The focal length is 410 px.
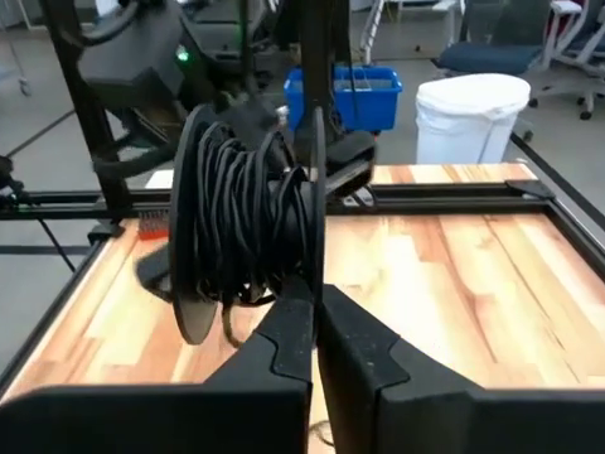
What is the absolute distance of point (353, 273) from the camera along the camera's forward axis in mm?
578

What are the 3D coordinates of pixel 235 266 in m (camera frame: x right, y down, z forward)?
(-0.021, 0.012, 0.124)

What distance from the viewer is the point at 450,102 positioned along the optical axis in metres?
1.635

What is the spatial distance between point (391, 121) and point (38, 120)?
2.926m

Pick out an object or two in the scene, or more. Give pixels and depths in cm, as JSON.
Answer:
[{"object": "black reel", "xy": [238, 203], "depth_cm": 12.4}]

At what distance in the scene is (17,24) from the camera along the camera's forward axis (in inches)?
198.26

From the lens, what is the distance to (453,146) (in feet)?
5.662

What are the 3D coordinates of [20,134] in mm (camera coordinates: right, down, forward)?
(-2188, -720, 3001)

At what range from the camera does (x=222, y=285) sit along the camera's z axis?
124 millimetres

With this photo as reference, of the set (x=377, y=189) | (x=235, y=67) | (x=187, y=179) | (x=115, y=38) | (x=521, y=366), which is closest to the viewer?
(x=187, y=179)

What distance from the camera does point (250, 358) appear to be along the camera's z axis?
6.4cm

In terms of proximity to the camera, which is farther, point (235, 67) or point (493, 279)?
point (493, 279)

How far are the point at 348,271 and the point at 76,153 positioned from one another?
2.733 m

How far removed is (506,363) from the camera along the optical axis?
1.481 feet

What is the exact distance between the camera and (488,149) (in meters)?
1.763

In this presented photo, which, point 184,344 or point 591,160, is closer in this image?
point 184,344

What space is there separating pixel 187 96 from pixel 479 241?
516 millimetres

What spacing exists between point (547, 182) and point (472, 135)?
875 mm
